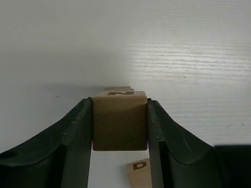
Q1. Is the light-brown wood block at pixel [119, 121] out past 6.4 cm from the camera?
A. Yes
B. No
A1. A.

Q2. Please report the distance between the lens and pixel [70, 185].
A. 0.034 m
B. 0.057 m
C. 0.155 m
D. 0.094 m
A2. D.

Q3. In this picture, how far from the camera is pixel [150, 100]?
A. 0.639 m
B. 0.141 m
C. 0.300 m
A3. B.

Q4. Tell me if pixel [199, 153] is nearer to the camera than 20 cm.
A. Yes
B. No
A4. A.

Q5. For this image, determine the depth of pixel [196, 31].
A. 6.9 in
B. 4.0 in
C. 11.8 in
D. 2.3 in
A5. C.

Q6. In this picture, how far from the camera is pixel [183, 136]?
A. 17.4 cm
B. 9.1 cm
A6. B.

